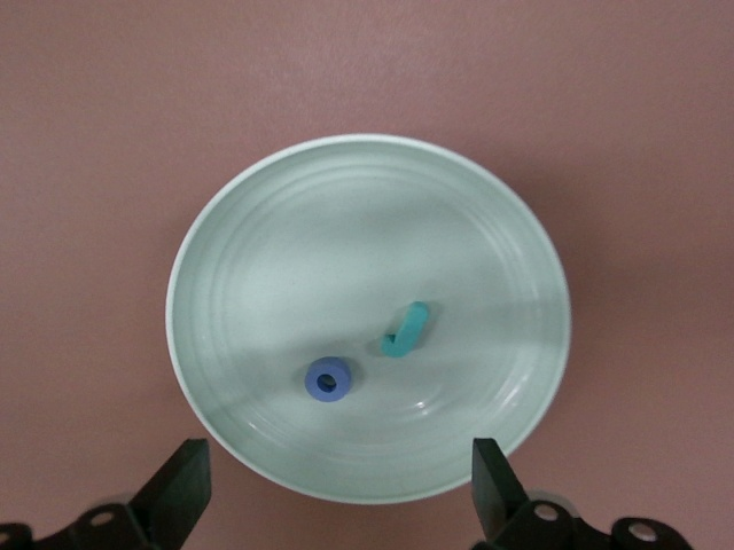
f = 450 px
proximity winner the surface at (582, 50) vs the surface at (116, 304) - the surface at (582, 50)
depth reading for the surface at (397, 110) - 209 millimeters
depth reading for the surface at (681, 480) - 271 millimeters
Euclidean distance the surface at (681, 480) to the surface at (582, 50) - 257 millimeters
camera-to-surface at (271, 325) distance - 238 millimeters
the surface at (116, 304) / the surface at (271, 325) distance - 86 millimeters
